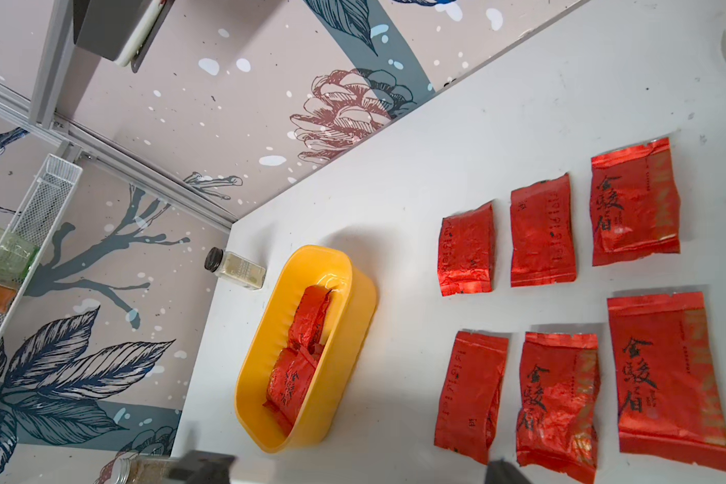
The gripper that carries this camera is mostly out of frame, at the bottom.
Should you shift left or right to be lined up with the red foil tea bag at (673, 424)? Answer in a sentence.
I'm going with right.
In the approach direction, what's the distance between the fingertips and the yellow plastic storage box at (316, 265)? Tell me briefly.
407mm in the pointing direction.
Approach-axis distance from fingertips to the red foil tea bag at (673, 424), please. Answer in a sentence.
It's 101mm.
Left or right: where is the yellow plastic storage box relative to the jaws? Tell me briefly.
Going by the photo, left.
